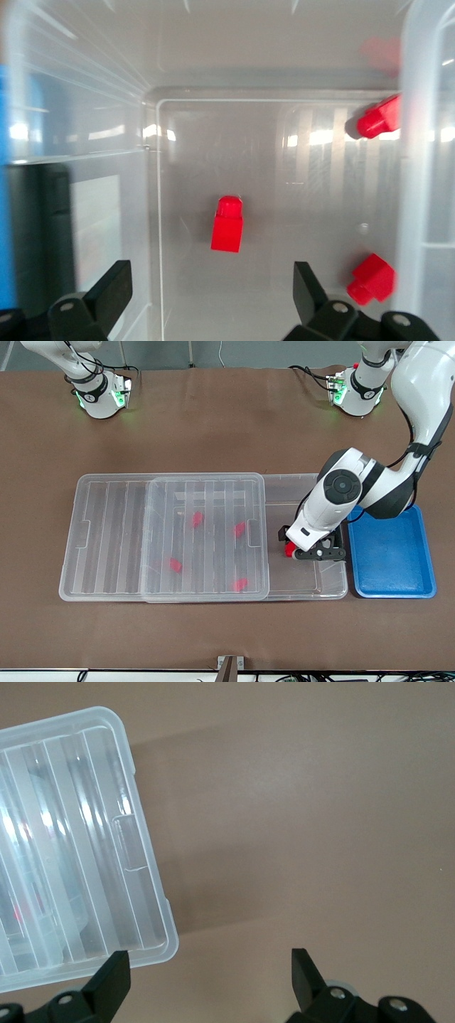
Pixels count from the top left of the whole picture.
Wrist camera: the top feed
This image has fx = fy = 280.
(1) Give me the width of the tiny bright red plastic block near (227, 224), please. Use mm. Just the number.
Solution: 31
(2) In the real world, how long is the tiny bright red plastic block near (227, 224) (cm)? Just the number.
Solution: 6.0
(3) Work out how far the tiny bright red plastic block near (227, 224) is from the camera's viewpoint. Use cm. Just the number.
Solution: 29.6
